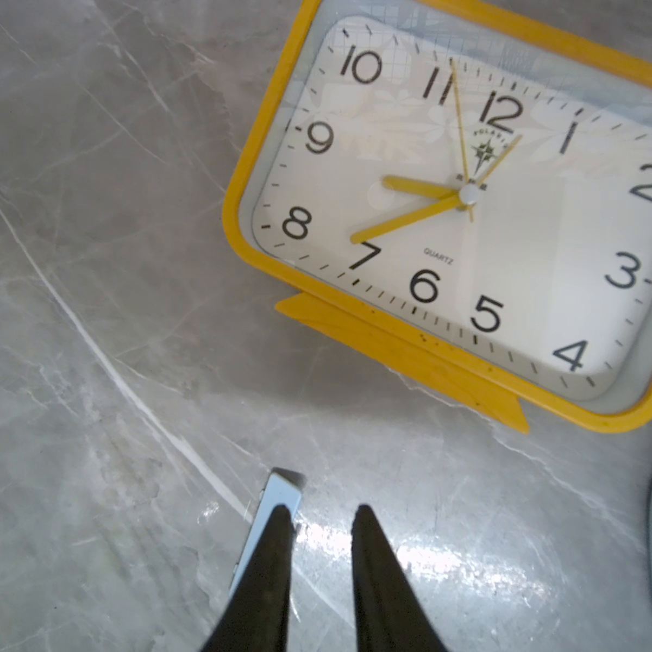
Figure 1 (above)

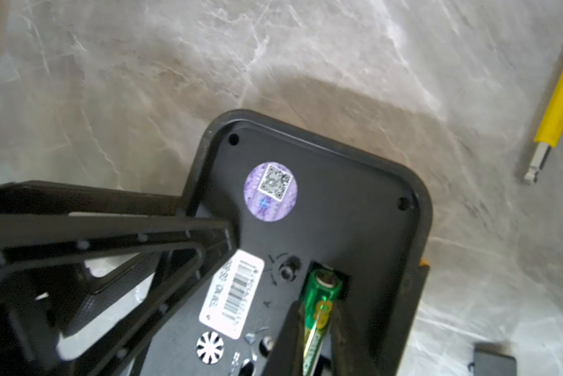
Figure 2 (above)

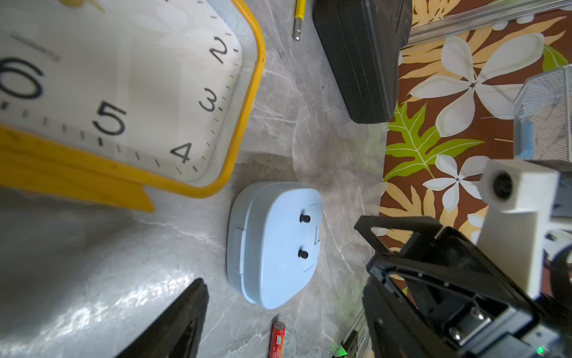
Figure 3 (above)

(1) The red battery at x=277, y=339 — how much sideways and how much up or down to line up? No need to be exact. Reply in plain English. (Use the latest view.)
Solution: The sideways and vertical offset from the gripper's axis to the red battery at x=277, y=339 is 1 centimetre left and 15 centimetres down.
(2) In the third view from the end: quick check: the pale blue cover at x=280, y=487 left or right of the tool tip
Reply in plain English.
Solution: Relative to my fingers, the pale blue cover at x=280, y=487 is on my left.
